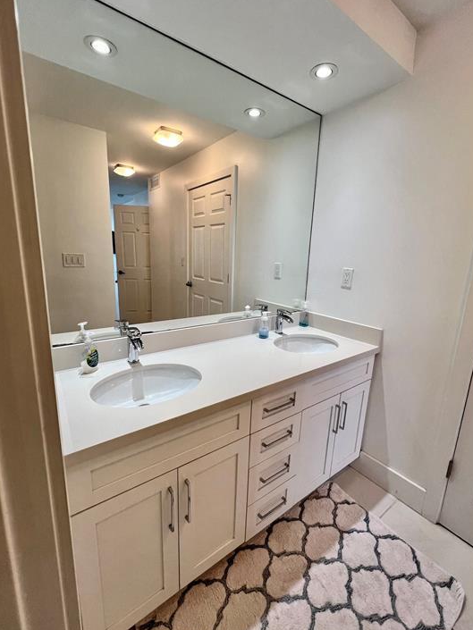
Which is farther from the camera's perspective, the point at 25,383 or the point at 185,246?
the point at 185,246

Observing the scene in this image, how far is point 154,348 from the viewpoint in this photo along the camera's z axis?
53.9 inches

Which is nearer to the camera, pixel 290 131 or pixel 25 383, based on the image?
pixel 25 383

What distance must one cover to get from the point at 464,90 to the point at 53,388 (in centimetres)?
180

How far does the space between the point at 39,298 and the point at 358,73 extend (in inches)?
66.3

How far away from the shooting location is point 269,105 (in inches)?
59.9

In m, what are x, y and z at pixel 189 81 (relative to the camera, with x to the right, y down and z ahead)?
(-0.22, -1.09, 1.27)

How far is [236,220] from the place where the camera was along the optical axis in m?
1.68

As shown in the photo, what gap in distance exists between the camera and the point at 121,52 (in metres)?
1.10

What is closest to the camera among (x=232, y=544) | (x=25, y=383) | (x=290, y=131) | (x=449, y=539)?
(x=25, y=383)

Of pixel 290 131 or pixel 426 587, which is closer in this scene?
pixel 426 587

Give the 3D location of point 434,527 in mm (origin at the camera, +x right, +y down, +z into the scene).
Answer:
(1001, 1074, 1404)

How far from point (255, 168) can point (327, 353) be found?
120 centimetres

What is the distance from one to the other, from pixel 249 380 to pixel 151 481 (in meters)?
0.47

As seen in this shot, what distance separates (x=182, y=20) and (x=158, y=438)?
1479 mm

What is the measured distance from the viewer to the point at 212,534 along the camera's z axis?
1052 millimetres

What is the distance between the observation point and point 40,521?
36cm

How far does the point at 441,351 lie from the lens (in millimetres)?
1340

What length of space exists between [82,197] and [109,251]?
23cm

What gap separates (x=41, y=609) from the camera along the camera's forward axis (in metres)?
0.39

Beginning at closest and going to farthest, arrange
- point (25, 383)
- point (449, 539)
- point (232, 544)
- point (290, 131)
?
point (25, 383), point (232, 544), point (449, 539), point (290, 131)

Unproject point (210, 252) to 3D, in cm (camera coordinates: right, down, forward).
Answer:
(-15, -37, 163)

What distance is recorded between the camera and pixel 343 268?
1.69 m
